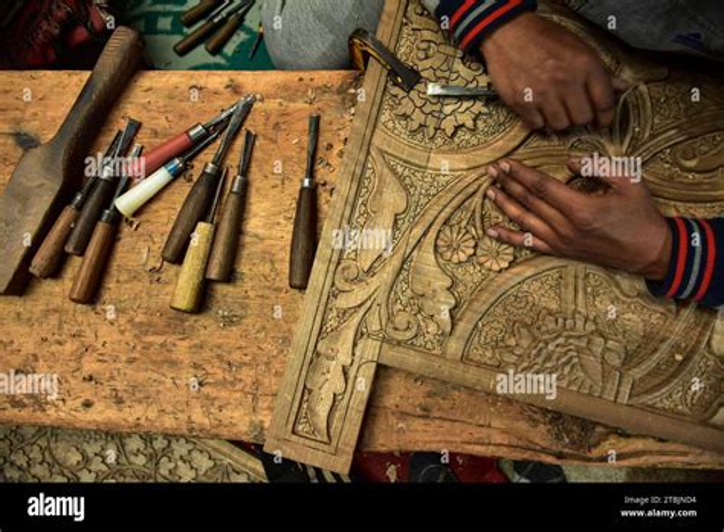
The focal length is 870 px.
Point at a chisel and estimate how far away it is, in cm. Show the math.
Pixel: (306, 217)
Edges: (298, 288), (315, 115)
Size in pixels = sqrt((315 - 298)**2 + (288 - 115)**2) = 174 px
Physical size ~ 17.5 cm
Depth = focal length * physical size / size in pixels = 870 * 17.5 / 174 = 87.5 cm
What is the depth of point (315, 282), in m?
0.857
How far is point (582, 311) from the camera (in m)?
0.832
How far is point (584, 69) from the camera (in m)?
0.806
